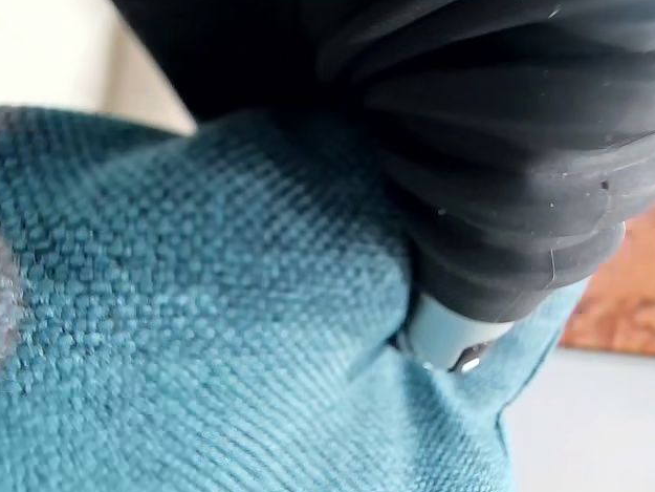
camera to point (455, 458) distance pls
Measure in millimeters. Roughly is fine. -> 95 mm
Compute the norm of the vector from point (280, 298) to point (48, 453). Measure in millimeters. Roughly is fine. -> 53 mm
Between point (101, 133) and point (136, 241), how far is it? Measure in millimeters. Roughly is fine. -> 27 mm
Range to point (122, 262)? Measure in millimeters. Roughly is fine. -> 65 mm
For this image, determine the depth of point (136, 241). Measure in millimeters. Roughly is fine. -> 66 mm
